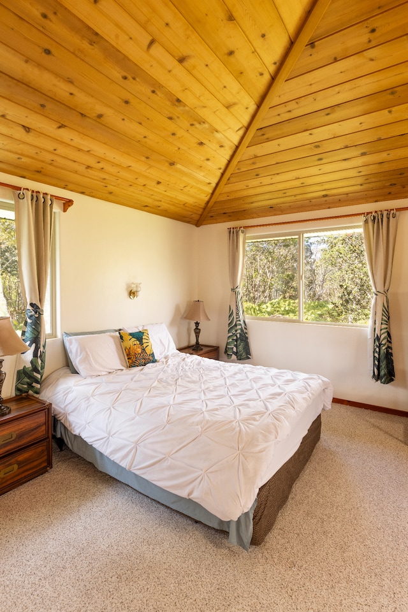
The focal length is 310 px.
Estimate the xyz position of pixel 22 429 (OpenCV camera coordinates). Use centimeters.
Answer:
(-128, 87, 217)

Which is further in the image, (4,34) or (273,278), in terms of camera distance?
(273,278)

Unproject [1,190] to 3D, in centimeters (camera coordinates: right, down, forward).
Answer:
(-167, -96, 254)

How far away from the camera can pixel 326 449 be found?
2672 millimetres

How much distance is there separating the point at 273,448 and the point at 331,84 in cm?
266

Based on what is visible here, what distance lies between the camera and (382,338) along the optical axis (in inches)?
132

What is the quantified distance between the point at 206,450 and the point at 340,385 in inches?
107

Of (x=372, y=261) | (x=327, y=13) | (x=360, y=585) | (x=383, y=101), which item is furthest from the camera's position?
(x=372, y=261)

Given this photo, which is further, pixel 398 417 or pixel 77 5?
pixel 398 417

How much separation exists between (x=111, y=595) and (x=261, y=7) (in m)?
3.36

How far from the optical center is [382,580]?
1.47 metres

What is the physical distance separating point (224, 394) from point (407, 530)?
1.32m

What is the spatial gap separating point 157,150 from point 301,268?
2.28 m

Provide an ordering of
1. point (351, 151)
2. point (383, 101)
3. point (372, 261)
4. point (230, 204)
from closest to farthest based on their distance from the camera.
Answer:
point (383, 101) → point (351, 151) → point (372, 261) → point (230, 204)

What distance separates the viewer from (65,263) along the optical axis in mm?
3018

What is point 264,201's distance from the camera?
3887 millimetres

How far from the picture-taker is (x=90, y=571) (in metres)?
1.51

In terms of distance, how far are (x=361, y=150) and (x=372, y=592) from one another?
3.20 m

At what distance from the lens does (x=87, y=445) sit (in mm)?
2303

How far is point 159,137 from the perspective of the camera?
8.82 feet

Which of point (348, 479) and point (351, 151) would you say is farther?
point (351, 151)

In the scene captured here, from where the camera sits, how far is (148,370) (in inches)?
116

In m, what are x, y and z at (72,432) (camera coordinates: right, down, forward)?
(-1.00, 0.96, 2.32)
